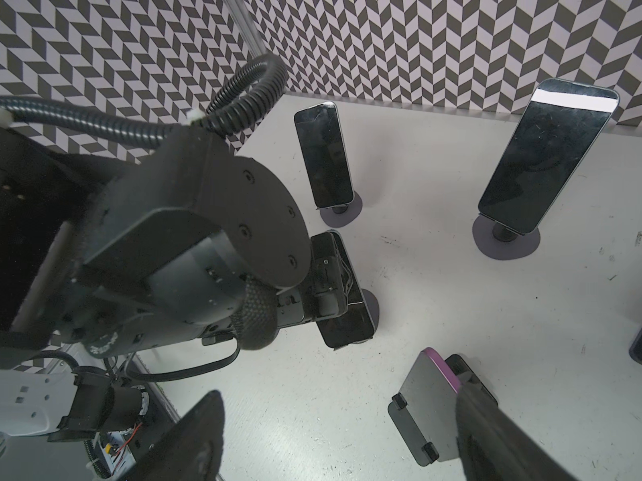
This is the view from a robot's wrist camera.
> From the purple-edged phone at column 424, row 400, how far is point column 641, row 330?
0.264 metres
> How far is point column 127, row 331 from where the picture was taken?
0.130 metres
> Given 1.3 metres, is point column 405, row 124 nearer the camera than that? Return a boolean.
True
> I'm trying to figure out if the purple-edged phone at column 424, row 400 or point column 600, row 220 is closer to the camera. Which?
The purple-edged phone at column 424, row 400
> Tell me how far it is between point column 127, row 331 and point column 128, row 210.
0.065 metres
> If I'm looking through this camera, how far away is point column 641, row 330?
0.274 metres
